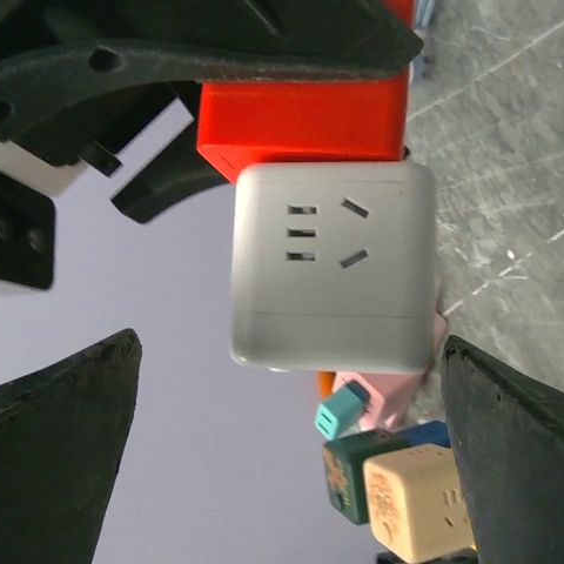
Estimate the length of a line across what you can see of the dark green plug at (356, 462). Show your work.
True size ≈ 7.1 cm
Opposite edges: (333, 506), (375, 430)
Size in pixels = √((375 - 333)² + (506 - 430)²) = 87 px
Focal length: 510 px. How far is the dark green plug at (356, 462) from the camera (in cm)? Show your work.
Distance from the camera = focal length · true size / size in pixels = 510 · 7.1 / 87 = 41.6 cm
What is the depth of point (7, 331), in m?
0.683
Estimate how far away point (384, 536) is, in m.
0.331
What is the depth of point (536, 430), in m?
0.086
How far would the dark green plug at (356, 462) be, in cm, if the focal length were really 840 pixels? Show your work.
Distance from the camera = focal length · true size / size in pixels = 840 · 7.1 / 87 = 68.6 cm
